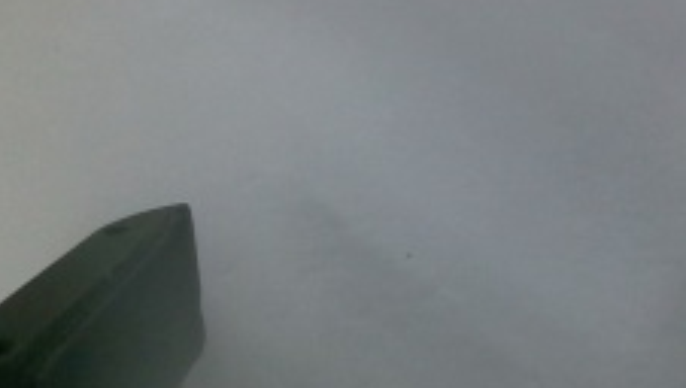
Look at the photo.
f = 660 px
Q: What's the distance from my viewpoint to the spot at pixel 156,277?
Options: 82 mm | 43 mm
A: 82 mm
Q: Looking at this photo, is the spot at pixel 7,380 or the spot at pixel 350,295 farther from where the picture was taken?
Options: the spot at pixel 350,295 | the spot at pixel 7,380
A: the spot at pixel 350,295
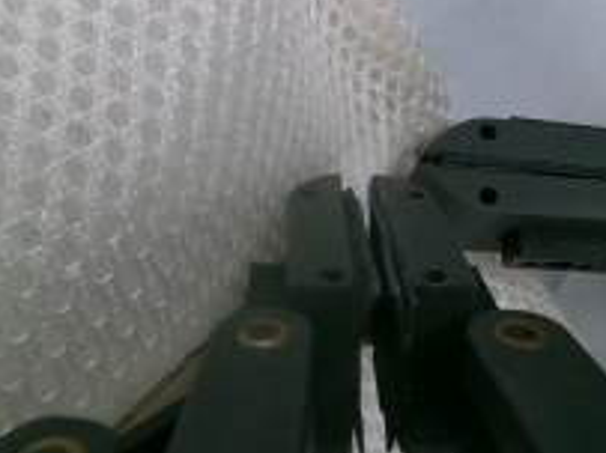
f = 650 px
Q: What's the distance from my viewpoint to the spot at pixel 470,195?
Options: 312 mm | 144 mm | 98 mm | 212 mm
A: 98 mm
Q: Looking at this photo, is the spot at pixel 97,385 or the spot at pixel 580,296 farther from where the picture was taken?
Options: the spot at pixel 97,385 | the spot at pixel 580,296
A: the spot at pixel 580,296
